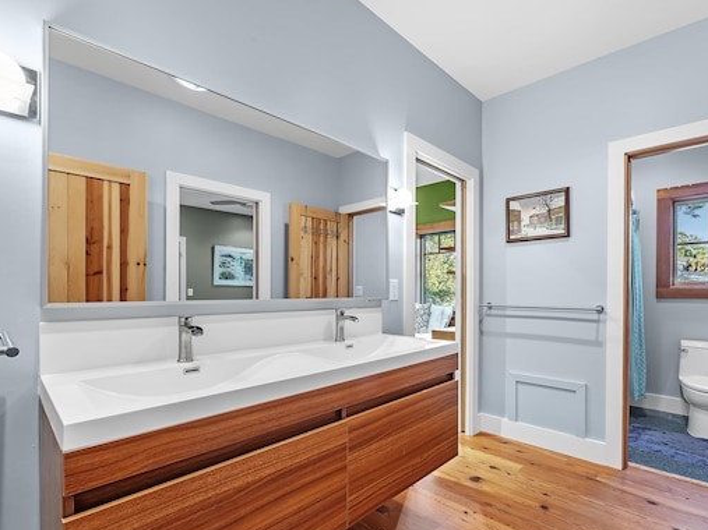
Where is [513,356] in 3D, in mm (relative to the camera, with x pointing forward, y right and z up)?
(2862, 1160, -663)

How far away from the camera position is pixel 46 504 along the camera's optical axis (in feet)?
3.27

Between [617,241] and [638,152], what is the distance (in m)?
0.56

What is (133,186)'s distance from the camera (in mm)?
1348

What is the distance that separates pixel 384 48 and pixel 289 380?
1.95 metres

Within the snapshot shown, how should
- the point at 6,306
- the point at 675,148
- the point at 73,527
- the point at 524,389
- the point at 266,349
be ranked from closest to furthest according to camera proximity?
the point at 73,527
the point at 6,306
the point at 266,349
the point at 675,148
the point at 524,389

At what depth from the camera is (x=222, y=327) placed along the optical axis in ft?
5.09

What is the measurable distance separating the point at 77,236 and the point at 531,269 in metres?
2.58

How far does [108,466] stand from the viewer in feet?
2.59

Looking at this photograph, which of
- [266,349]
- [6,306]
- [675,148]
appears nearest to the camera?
[6,306]

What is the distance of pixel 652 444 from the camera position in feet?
8.75

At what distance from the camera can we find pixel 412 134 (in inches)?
95.0

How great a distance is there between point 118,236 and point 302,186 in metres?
0.79

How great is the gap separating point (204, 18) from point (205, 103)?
0.30 m

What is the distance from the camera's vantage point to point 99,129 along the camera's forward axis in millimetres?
1286

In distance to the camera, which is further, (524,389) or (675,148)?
(524,389)

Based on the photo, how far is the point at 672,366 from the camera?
3224 millimetres

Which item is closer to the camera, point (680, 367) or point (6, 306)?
point (6, 306)

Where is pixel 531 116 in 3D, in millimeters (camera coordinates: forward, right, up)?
(2816, 1277, 1065)

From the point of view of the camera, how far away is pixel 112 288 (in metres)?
1.30

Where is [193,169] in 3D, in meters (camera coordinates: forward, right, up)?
(1.49, -0.57, 0.34)

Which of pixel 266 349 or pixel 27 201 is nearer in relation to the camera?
pixel 27 201

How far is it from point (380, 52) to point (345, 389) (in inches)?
73.0
